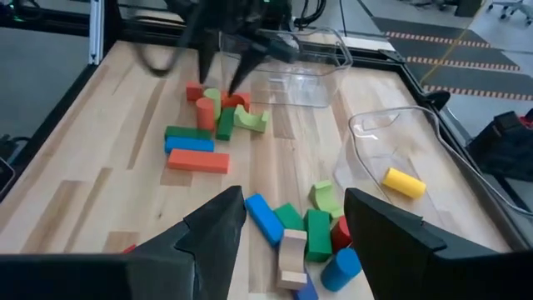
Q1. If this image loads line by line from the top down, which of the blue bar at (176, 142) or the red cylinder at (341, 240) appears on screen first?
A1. The blue bar

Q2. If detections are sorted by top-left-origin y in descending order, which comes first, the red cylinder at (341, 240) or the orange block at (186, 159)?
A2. The red cylinder

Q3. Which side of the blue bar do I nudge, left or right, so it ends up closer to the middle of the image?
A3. Left

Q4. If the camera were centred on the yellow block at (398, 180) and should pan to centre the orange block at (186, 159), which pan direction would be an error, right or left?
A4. Right

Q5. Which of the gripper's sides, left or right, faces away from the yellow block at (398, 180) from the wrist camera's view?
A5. Left

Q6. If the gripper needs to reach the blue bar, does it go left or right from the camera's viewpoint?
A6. Left

